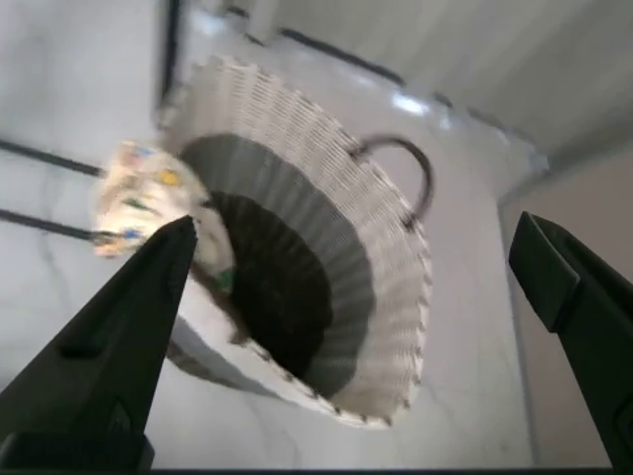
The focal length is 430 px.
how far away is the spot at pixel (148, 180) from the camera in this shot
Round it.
16 inches
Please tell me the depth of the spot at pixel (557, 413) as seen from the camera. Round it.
41 inches
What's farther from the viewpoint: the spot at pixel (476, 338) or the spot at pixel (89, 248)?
the spot at pixel (476, 338)
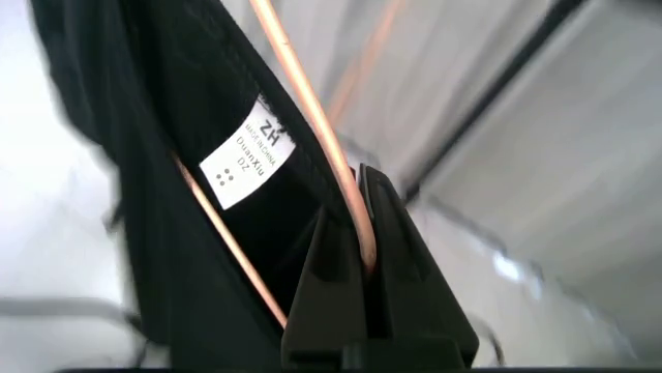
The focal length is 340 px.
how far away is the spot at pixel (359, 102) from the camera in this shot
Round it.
56 inches
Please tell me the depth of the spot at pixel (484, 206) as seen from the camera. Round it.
55 inches
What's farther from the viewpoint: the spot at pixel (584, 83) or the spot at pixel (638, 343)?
the spot at pixel (638, 343)
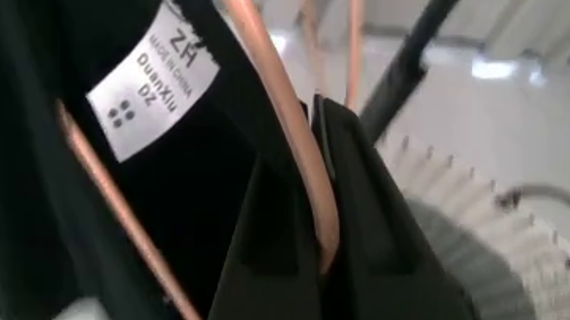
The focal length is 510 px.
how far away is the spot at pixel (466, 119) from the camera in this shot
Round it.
56 inches
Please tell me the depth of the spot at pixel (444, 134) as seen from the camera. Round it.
55 inches
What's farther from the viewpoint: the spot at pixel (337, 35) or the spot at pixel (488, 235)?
the spot at pixel (337, 35)
